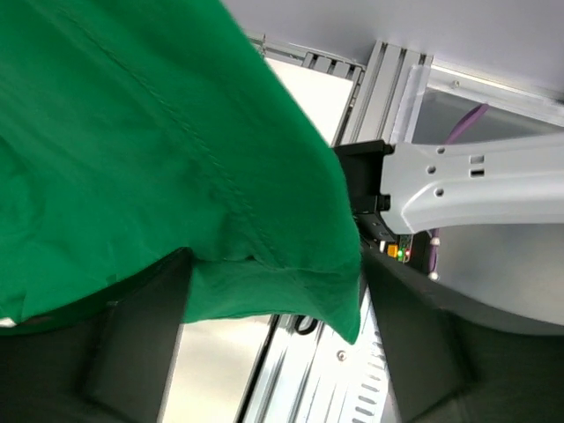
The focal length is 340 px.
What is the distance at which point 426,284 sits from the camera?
10.2 centimetres

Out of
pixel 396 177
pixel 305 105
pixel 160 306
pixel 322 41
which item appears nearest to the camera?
pixel 160 306

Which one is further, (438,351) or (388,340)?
(388,340)

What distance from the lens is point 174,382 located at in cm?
35.5

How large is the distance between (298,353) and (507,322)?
1.045ft

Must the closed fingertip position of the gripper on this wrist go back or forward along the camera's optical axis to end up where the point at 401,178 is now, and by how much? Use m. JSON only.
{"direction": "forward", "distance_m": 0.107}

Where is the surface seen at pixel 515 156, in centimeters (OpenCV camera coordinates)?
(14.9, -3.8, 21.9)

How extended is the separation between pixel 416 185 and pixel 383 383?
0.223 metres

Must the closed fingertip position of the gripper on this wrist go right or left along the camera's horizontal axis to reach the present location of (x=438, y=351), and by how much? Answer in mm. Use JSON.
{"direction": "right", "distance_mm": 37}

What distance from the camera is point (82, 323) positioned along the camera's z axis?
71 mm

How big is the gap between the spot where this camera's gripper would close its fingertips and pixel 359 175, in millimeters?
150

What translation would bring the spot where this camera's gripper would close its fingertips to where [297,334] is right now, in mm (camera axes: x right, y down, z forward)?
(17, 110, 221)

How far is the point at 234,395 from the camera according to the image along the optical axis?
35.0cm

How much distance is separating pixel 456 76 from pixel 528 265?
282mm

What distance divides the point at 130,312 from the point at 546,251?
475 millimetres

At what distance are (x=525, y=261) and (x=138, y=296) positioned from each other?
44.8 centimetres

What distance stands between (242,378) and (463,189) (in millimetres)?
279

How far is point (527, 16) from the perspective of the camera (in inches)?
16.37

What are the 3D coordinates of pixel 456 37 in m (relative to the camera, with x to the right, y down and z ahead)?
(0.240, -0.245, 0.470)

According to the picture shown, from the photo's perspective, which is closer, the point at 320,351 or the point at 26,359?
the point at 26,359

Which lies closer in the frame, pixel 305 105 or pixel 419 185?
pixel 419 185

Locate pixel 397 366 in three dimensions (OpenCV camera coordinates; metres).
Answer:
(0.035, 0.046, 0.103)

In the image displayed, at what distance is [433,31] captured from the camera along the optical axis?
1.551ft

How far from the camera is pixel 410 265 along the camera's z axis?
1.321 feet

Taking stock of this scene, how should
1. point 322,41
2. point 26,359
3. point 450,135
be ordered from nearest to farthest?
point 26,359 → point 450,135 → point 322,41

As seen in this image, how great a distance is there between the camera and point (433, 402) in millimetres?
80

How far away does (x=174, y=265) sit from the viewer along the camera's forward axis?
12.1 centimetres
